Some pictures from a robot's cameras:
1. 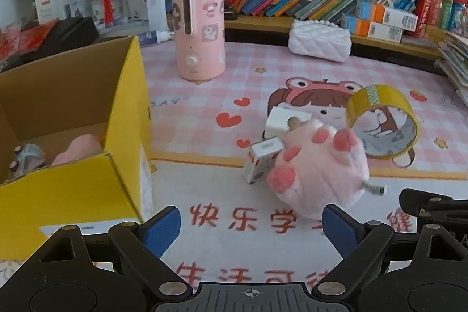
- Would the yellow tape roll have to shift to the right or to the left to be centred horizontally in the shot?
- Left
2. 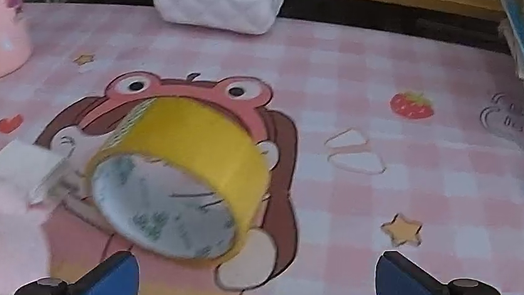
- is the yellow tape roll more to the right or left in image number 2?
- Left
